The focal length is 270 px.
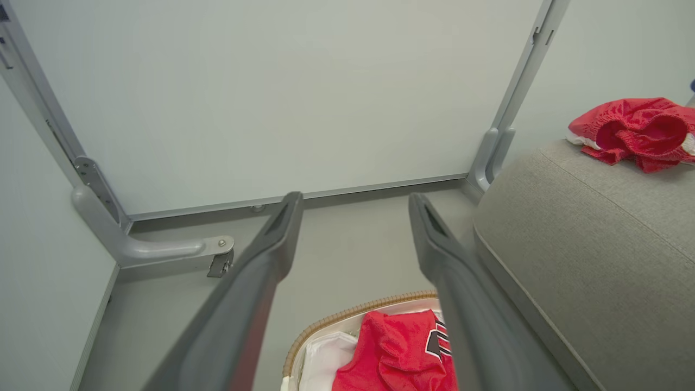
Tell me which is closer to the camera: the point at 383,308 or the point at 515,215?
the point at 383,308

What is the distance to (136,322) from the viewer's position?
19.34 inches

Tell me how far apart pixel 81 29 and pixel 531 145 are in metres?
1.146

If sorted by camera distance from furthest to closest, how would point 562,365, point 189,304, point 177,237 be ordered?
1. point 177,237
2. point 189,304
3. point 562,365

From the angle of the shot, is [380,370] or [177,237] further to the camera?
[177,237]

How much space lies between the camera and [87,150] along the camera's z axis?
478 mm

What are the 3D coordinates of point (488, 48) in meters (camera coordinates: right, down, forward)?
(0.329, -0.324, 0.612)

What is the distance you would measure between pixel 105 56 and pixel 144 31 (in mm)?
79

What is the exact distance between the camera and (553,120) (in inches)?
32.78

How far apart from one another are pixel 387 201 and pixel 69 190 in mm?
715

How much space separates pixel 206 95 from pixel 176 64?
68 millimetres

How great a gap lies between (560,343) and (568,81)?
0.712 m

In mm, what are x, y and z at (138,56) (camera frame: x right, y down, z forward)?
(-349, -214, 419)

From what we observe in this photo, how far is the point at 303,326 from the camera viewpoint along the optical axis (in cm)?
51.8

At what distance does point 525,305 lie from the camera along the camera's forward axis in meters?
0.493

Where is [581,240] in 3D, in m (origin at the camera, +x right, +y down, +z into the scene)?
(0.353, 0.083, 0.389)

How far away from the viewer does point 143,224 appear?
65.8 centimetres

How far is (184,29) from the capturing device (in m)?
0.417

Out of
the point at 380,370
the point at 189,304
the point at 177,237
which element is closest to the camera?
the point at 380,370

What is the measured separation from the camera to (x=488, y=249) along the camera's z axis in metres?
0.566

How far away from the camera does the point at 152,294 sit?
538 millimetres

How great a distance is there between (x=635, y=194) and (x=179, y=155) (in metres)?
0.796

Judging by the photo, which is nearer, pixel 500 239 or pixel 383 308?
pixel 383 308
